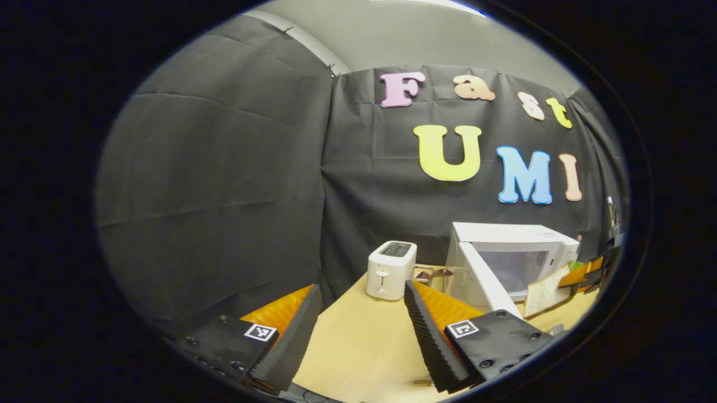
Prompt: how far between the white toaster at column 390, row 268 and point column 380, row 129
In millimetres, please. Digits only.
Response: 796

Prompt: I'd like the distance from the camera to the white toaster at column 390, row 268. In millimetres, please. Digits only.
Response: 510

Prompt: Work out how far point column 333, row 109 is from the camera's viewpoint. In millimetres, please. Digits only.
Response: 951

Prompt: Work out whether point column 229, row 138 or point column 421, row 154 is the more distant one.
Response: point column 421, row 154

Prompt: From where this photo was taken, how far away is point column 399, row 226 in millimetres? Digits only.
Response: 865

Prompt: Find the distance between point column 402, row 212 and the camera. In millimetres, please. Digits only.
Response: 856

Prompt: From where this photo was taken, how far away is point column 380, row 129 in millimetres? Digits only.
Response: 894

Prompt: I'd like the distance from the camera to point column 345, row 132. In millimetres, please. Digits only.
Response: 938

